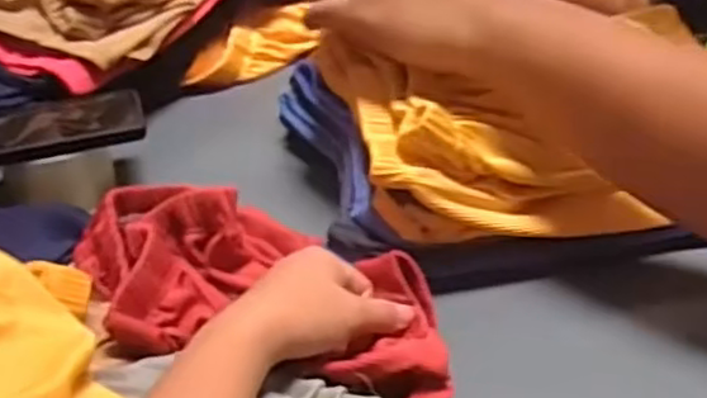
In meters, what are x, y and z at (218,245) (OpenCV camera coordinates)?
(-0.079, 0.027, 0.490)

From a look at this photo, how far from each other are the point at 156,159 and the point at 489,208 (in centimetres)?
42.6

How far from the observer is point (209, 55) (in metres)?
0.802

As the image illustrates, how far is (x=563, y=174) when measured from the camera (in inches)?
20.81

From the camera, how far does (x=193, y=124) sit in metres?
0.853

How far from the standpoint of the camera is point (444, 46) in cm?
55.6

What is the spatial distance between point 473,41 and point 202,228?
0.657 ft

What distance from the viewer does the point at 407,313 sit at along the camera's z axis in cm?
48.4

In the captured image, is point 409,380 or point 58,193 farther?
point 58,193

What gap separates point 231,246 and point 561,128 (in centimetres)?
21.0

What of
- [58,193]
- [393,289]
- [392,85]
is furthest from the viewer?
[58,193]

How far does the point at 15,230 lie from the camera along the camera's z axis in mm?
582

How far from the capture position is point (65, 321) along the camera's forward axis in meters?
0.403

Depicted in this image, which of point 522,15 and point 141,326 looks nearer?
point 141,326

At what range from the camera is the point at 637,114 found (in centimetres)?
49.4

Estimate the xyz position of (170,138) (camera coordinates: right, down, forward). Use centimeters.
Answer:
(-18.5, -6.0, 84.9)

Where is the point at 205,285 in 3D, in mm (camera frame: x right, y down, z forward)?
(-88, 52, 496)

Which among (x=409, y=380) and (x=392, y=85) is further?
(x=392, y=85)

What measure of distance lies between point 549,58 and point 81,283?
0.294 metres

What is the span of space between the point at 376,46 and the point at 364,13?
0.078 feet

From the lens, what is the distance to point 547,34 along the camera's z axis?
1.679 ft

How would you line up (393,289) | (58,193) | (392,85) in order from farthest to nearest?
(58,193)
(392,85)
(393,289)

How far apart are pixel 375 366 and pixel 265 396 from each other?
0.195 feet
